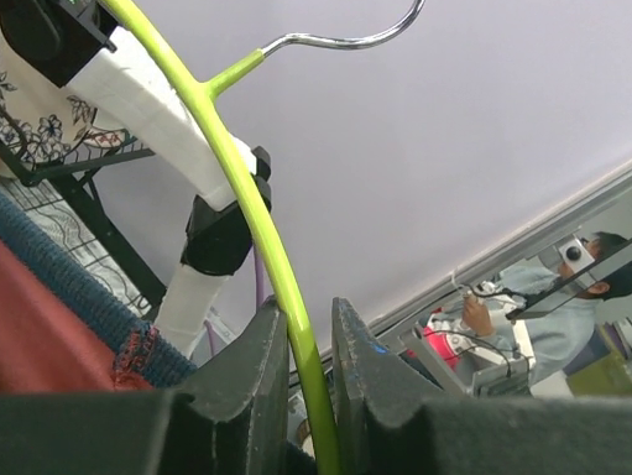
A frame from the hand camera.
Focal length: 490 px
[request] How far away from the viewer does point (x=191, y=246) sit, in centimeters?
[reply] 51.2 cm
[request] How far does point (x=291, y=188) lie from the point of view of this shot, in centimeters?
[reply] 86.8 cm
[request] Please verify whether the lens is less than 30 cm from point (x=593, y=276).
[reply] Nope
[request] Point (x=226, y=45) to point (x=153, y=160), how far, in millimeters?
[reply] 256 mm
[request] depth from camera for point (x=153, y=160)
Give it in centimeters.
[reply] 89.5 cm
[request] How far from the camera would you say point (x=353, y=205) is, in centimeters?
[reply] 86.3 cm
